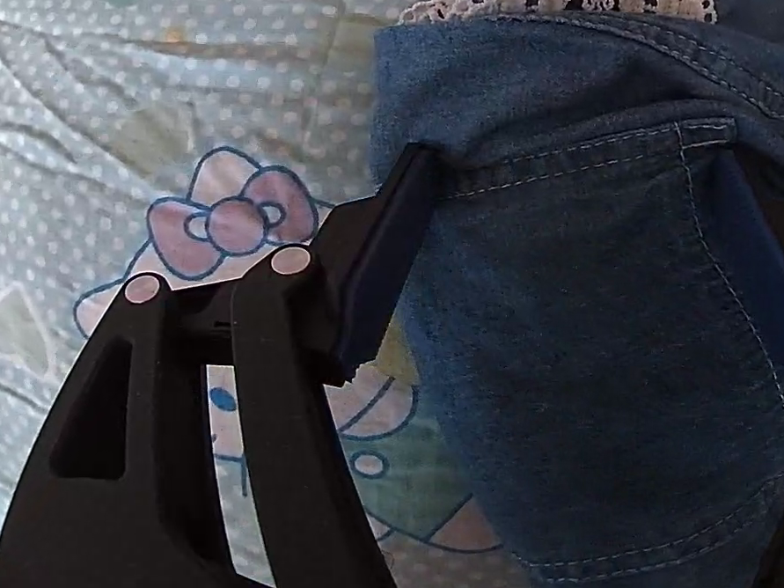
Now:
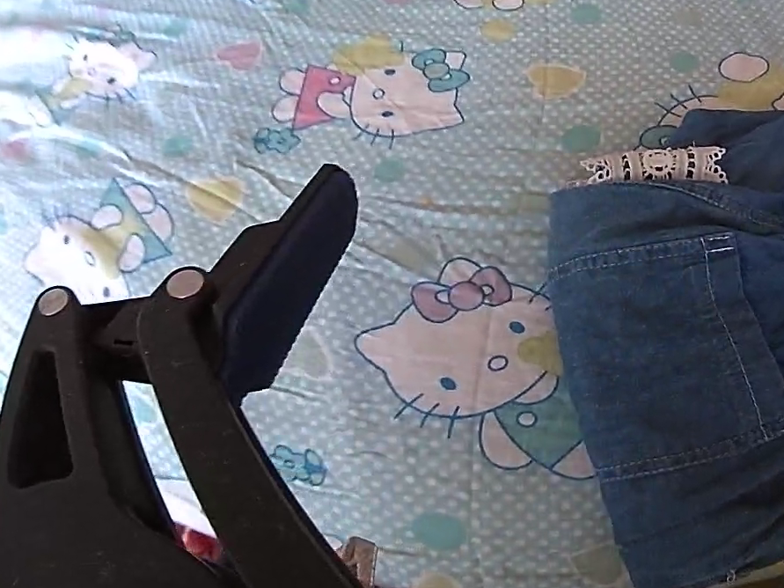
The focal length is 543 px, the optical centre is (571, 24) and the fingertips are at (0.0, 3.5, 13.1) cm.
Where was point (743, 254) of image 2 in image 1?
[752, 151]
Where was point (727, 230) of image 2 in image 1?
[722, 113]
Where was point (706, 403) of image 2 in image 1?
[722, 441]
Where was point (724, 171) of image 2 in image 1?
out of view
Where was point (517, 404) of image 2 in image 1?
[348, 439]
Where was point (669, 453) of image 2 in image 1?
[669, 538]
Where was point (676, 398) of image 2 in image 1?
[669, 440]
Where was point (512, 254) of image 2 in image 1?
[317, 141]
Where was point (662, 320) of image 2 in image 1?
[616, 283]
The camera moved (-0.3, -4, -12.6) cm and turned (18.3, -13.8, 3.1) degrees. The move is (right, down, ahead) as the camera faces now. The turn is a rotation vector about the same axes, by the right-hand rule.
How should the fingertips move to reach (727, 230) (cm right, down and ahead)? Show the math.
In image 1: (722, 113)
Lens distortion: noticeable, but triangulation still works here
With the camera's turn undone = (722, 113) rotated by (-18.3, 13.8, -3.1) degrees = (918, 317)
Shift in x = 918 - 727 = 191 px
Pixels from centre = 918 - 571 = 347 px
Depth = (focal length * move right - pixels from centre * move ahead) / shift = (543 * (-0.3) - 347 * (-12.6)) / 191 = (-162.9 - (-4372.2)) / 191 = 4209.3 / 191 = 22.0 cm
Right of the camera ≈ 6.9 cm
Down from the camera ≈ 9.0 cm
Offset = (right, down, depth) - fingertips = (6.9, 9.0, 22.0) - (0.0, 3.5, 13.1) = (6.9, 5.5, 8.9) cm
Is that point where the fingertips would close? no
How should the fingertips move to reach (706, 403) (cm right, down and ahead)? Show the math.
In image 1: (722, 441)
Lens distortion: noticeable, but triangulation still works here
With the camera's turn undone = (722, 441) rotated by (-18.3, 13.8, -3.1) degrees = (1034, 914)
Shift in y = 914 - 403 = 511 px
Pixels from centre = 914 - 24 = 890 px
Depth = (focal length * move down - pixels from centre * move ahead) / shift = (543 * (-4) - 890 * (-12.6)) / 511 = (-2172 - (-11214)) / 511 = 9042 / 511 = 17.7 cm
Right of the camera ≈ 5.5 cm
Down from the camera ≈ 15.5 cm
Offset = (right, down, depth) - fingertips = (5.5, 15.5, 17.7) - (0.0, 3.5, 13.1) = (5.5, 12.0, 4.6) cm
Is that point where the fingertips would close? no
